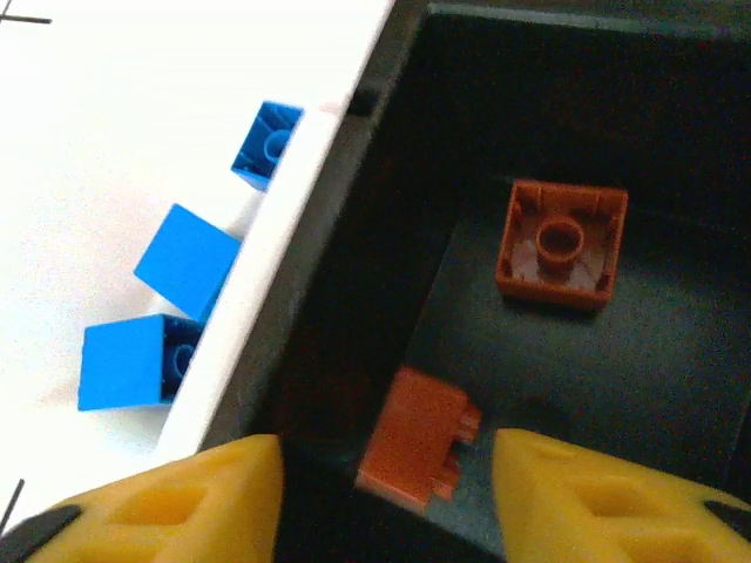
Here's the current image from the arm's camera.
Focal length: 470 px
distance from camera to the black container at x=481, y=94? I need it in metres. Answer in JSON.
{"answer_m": 0.117}
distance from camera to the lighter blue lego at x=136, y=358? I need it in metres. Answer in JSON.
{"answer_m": 0.164}
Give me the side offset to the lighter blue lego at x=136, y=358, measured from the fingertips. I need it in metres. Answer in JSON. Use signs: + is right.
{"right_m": -0.087}
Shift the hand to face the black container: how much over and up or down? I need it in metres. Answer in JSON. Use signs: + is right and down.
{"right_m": 0.025, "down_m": -0.064}
